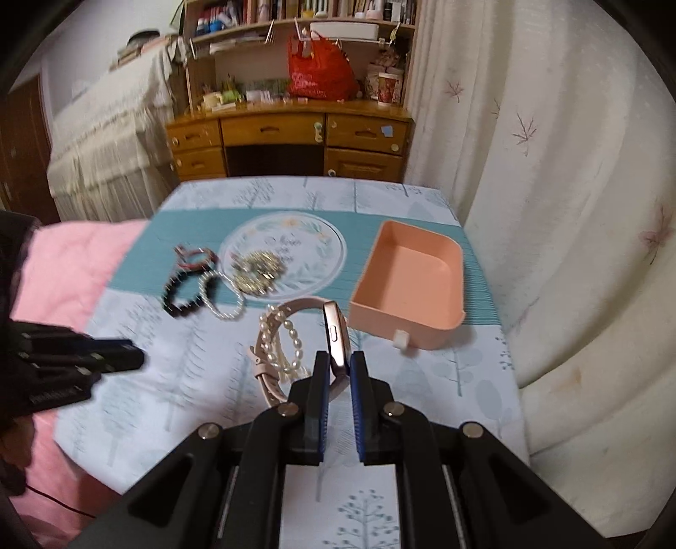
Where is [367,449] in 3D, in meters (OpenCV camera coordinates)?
(0.009, 0.048, 0.067)

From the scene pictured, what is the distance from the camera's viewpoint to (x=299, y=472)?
20.7 cm

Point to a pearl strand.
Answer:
(281, 342)

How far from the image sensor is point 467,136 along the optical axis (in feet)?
1.540

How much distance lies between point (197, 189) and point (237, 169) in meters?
0.778

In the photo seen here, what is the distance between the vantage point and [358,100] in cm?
103.8

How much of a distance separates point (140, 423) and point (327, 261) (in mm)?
350

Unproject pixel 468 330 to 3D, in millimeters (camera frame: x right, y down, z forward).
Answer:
(177, 55, 320)

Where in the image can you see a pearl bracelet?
(220,296)

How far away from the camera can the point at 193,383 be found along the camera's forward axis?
25.6 centimetres

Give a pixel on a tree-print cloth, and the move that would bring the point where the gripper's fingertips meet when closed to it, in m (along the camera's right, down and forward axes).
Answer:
[203, 380], offset (-0.160, 0.069, 0.130)

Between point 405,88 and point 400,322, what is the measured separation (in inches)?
50.49

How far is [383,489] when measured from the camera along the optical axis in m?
0.198

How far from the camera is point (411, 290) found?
357 mm

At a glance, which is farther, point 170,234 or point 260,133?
point 260,133

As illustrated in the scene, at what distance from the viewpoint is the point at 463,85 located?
456 mm

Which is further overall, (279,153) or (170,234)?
(279,153)

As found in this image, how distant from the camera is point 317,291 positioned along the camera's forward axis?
352mm

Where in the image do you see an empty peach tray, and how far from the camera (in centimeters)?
(459, 270), 33.8 centimeters

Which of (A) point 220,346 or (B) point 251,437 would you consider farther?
(A) point 220,346

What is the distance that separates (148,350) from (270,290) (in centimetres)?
19.8

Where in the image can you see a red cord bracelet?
(194, 258)

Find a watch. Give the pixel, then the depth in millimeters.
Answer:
[336, 338], 137 millimeters
